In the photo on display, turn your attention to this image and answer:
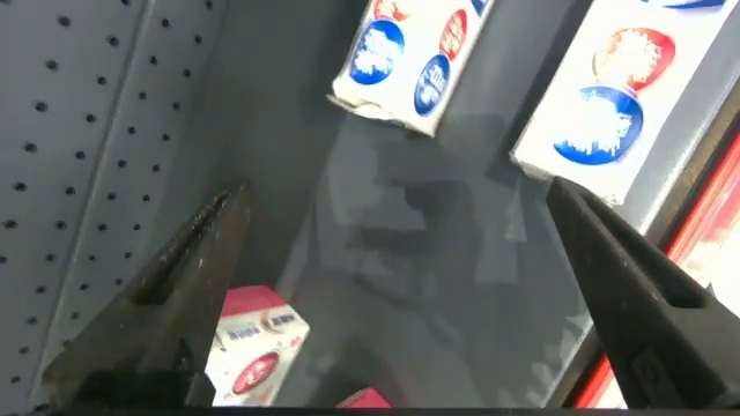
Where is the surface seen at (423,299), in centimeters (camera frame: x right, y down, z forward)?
(2.5, 4.3, 18.6)

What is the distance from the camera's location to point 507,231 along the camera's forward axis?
0.551 feet

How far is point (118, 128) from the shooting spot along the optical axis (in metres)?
0.253

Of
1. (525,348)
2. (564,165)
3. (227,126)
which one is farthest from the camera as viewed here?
(227,126)

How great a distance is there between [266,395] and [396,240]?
12.5 centimetres

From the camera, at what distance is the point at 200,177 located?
0.278 m

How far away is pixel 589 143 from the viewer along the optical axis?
11.9 cm

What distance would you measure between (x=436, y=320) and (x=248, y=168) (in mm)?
158

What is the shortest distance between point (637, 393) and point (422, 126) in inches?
5.01

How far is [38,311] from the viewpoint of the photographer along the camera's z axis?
26.0 cm

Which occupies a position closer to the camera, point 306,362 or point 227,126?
point 306,362

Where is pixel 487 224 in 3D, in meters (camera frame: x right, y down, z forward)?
(0.052, 0.006, 0.172)

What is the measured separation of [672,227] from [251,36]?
0.261 meters

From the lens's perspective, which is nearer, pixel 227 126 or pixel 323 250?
pixel 323 250

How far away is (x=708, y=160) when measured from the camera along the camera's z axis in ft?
0.447

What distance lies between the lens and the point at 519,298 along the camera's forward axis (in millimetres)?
163

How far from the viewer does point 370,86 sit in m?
0.154

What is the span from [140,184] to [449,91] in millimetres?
235

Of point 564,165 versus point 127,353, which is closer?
point 127,353

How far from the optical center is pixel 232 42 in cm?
26.9

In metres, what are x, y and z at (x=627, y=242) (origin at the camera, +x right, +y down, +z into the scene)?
(0.064, 0.008, 0.095)

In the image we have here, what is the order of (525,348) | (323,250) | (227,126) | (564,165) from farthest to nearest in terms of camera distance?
(227,126) > (323,250) > (525,348) > (564,165)

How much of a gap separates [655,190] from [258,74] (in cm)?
23.1
